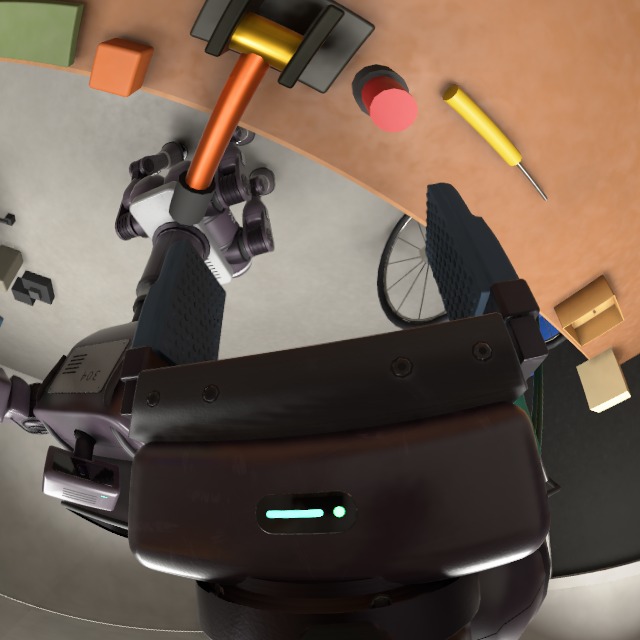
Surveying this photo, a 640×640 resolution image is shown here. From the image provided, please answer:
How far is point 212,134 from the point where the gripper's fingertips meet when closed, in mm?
290

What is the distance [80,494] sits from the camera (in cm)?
36.4

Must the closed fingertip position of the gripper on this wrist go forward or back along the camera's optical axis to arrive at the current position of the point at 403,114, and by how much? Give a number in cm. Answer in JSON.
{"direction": "forward", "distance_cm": 8.6}

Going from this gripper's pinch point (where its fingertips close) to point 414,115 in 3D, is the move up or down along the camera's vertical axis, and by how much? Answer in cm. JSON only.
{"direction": "up", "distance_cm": 13.4}

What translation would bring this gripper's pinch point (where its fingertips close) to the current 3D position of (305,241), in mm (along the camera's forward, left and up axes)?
(1595, 77, 404)

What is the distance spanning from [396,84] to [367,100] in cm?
2.9

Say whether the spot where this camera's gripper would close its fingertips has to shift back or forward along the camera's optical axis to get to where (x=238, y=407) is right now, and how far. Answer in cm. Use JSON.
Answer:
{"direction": "back", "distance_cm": 6.1}

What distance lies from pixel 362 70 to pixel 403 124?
0.084 meters

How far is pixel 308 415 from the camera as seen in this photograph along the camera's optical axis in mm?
62

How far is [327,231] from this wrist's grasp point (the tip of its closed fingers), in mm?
1602

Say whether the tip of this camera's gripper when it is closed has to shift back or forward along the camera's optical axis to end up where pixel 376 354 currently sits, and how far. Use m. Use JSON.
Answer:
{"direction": "back", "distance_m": 0.062}

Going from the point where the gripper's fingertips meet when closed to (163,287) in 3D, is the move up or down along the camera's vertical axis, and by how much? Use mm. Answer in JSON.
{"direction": "down", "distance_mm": 20}

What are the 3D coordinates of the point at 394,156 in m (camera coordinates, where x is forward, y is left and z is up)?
(0.451, -0.119, 0.261)

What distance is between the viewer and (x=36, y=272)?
68.23 inches

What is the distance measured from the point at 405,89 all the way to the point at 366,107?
38 mm

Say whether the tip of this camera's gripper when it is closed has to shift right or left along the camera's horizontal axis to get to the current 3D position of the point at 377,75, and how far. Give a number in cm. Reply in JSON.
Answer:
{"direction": "right", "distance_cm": 5.5}

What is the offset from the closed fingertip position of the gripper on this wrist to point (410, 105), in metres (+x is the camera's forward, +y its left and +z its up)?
(0.078, -0.075, 0.139)

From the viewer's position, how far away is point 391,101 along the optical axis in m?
0.204

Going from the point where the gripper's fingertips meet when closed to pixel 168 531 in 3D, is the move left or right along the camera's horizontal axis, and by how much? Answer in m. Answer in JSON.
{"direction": "left", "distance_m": 0.029}

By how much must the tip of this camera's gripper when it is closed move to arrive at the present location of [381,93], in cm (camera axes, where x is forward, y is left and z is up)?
(7.1, -5.1, 14.3)
